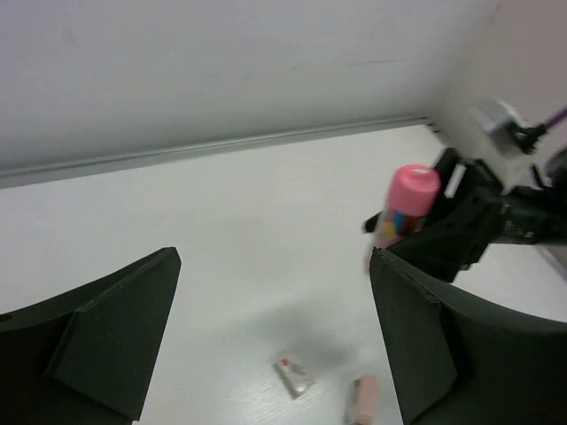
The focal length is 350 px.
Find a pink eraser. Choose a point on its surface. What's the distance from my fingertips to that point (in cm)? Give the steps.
Where the fingertips would meet: pixel (271, 256), depth ≈ 14.9 cm
Pink eraser: pixel (365, 391), depth ≈ 46.6 cm
Ahead = object depth − fingertip depth = 46.6 − 14.9 = 31.7 cm
Right of the fingertips ≈ 11.3 cm
Down from the fingertips ≈ 22.3 cm
Straight-line distance = √(ahead² + right² + down²) = √(31.7² + 11.3² + 22.3²) = 40.4 cm
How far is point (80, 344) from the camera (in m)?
0.081
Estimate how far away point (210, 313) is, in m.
0.513
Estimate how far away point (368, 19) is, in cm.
69.0
